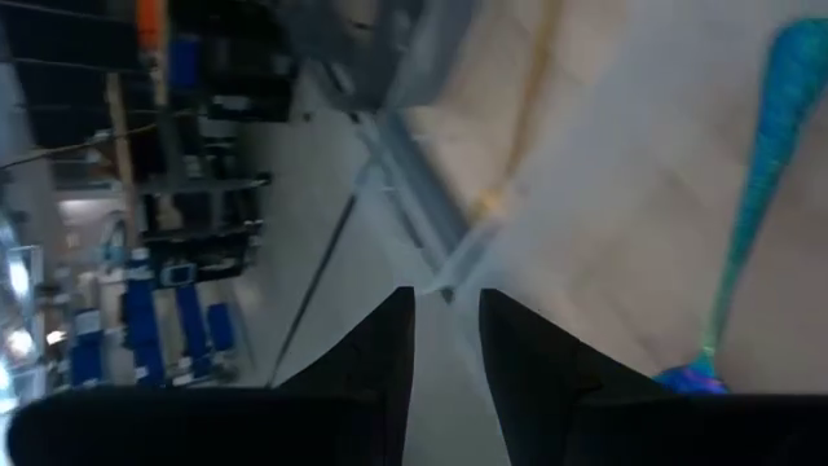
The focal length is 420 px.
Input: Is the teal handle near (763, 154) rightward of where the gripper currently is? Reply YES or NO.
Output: YES
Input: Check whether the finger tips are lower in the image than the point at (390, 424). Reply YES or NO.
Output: NO
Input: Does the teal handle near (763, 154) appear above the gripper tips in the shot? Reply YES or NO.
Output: YES
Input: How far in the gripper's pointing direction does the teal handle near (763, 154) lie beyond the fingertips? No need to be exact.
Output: about 7 cm
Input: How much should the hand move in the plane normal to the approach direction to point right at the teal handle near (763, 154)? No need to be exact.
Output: right: 12 cm, up: 3 cm
